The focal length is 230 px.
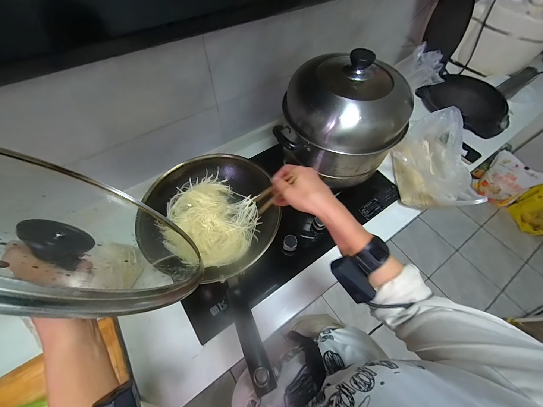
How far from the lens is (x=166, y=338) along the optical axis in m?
0.527

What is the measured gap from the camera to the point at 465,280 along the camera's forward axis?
1520 mm

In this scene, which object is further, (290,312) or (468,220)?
(468,220)

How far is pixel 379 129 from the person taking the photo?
53.0 cm

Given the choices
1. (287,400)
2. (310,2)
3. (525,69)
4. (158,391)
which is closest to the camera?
(287,400)

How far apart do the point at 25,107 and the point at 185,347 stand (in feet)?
1.924

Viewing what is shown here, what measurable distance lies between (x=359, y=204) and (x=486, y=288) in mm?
1369

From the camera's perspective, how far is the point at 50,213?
465 mm

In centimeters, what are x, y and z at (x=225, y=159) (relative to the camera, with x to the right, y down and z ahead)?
(-12.0, -11.5, 60.0)

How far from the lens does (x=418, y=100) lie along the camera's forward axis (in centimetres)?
103.8

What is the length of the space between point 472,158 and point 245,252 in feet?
3.013

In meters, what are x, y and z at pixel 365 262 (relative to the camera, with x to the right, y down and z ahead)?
(0.138, 0.087, 0.336)

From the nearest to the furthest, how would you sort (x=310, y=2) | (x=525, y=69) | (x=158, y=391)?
(x=158, y=391) → (x=310, y=2) → (x=525, y=69)

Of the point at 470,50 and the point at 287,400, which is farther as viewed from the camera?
the point at 470,50

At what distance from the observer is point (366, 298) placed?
12.61 inches

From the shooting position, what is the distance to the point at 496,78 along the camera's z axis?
1132 mm

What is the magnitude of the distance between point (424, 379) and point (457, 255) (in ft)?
5.790

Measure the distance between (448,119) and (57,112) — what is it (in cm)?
106.8

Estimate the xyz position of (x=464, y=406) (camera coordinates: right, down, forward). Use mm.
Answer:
(155, 162, 182)

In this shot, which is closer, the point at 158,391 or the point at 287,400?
the point at 287,400

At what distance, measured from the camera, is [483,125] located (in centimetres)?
98.8

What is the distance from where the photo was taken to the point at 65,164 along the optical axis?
0.540 metres

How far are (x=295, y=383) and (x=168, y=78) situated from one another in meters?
0.685
